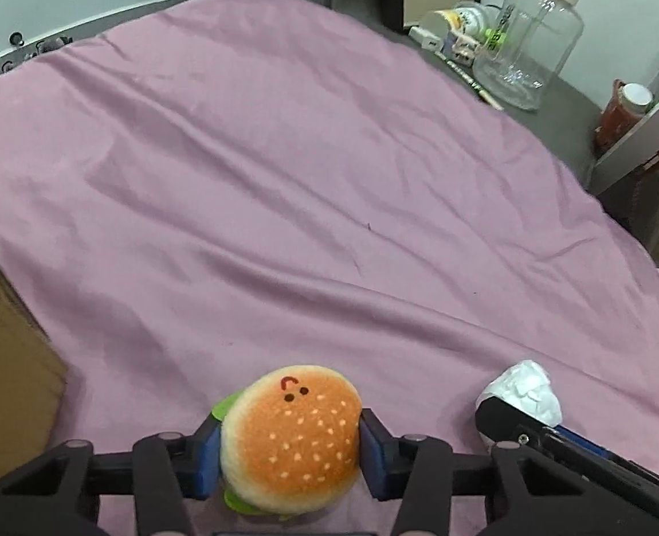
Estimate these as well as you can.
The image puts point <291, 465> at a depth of 4.4 inches.
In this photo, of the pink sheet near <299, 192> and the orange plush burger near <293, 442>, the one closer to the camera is the orange plush burger.
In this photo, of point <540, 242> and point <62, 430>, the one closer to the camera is point <62, 430>.
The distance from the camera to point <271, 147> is 10.8 inches.
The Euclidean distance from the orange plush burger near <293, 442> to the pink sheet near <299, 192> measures 6.8 inches.
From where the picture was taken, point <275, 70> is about 13.0 inches away.
